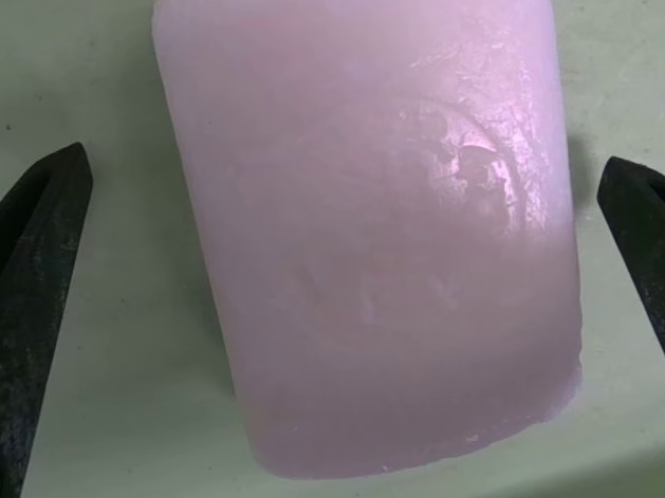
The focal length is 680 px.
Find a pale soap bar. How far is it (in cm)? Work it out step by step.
Location: (355, 54)
Endpoints: (201, 240), (566, 162)
Apparent span = √((566 - 201)² + (240 - 162)²) = 373 px
Actual span ≈ 5.9 cm
Depth = focal length · actual span / apparent span = 680 · 5.9 / 373 = 10.8 cm
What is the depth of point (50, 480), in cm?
14.1
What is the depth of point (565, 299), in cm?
11.1
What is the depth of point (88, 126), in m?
0.125
